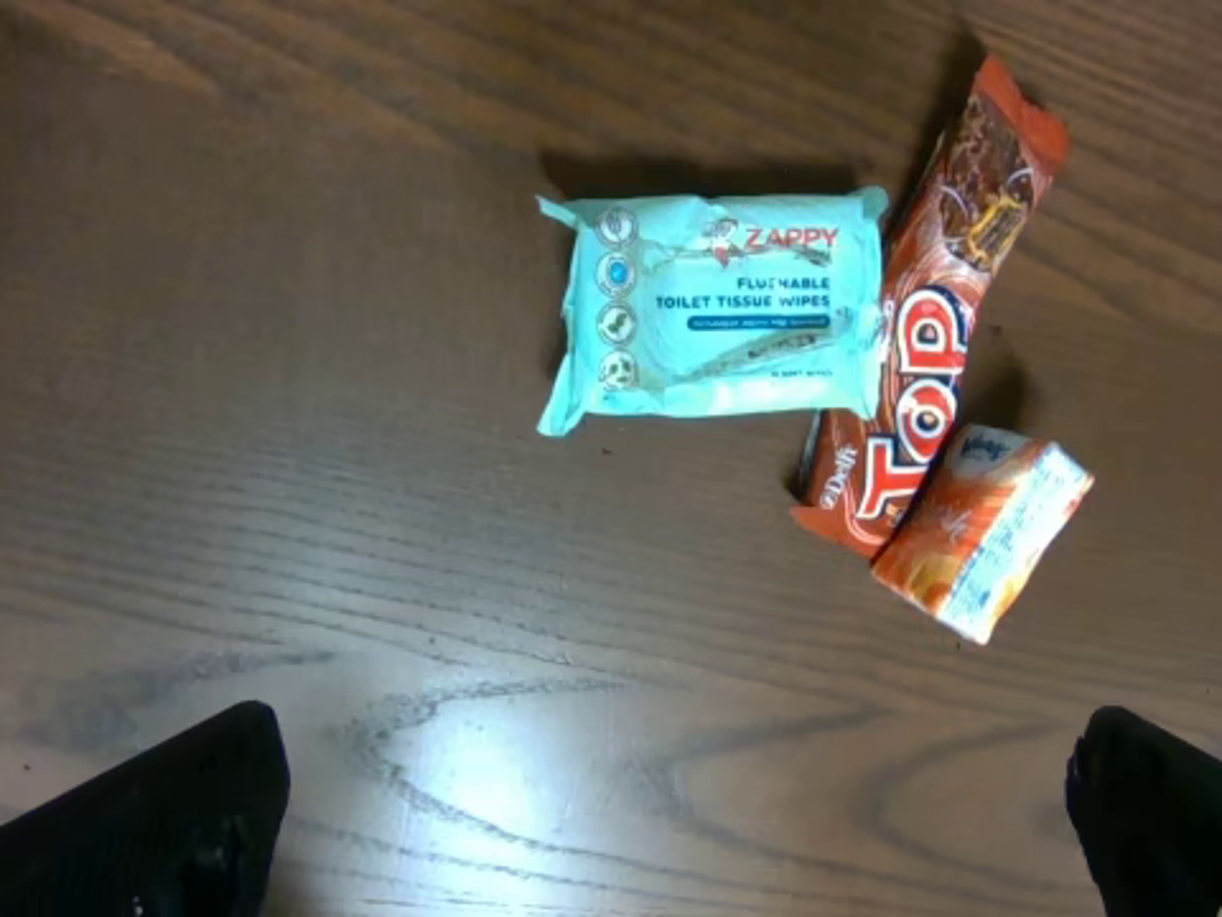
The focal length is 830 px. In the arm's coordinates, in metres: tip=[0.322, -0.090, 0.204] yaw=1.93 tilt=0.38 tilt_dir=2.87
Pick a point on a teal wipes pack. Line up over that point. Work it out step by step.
Teal wipes pack: at (726, 289)
Going straight down, the gripper lands at: (536, 468)
Offset right in the picture ≈ 0.062 m
Offset up in the picture ≈ 0.063 m
Picture right, in the arm's axes = (cos(yaw), sin(yaw)) = (cos(1.93), sin(1.93)) = (-0.352, 0.936)
Picture up, in the arm's axes = (-sin(yaw), cos(yaw)) = (-0.936, -0.352)
Move = offset right × picture right + offset up × picture up = 0.062 × (-0.352, 0.936) + 0.063 × (-0.936, -0.352) = (-0.081, 0.036) m
Goal = tip + move = (0.322, -0.090) + (-0.081, 0.036) = (0.241, -0.054) m
Length of the move = √((-0.081)² + 0.036²) = 0.089 m
Lined up to begin with (within 0.02 m)? 0.089 ≥ 0.02, so no
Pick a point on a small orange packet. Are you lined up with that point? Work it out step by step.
Small orange packet: at (1009, 485)
Going straight down, the gripper lands at: (536, 468)
Offset right in the picture ≈ 0.158 m
Offset up in the picture ≈ -0.001 m
Picture right, in the arm's axes = (cos(yaw), sin(yaw)) = (cos(1.93), sin(1.93)) = (-0.352, 0.936)
Picture up, in the arm's axes = (-sin(yaw), cos(yaw)) = (-0.936, -0.352)
Move = offset right × picture right + offset up × picture up = 0.158 × (-0.352, 0.936) + (-0.001) × (-0.936, -0.352) = (-0.055, 0.148) m
Goal = tip + move = (0.322, -0.090) + (-0.055, 0.148) = (0.267, 0.058) m
Length of the move = √((-0.055)² + 0.148²) = 0.158 m
Lined up (within 0.02 m)? 0.158 ≥ 0.02, so no
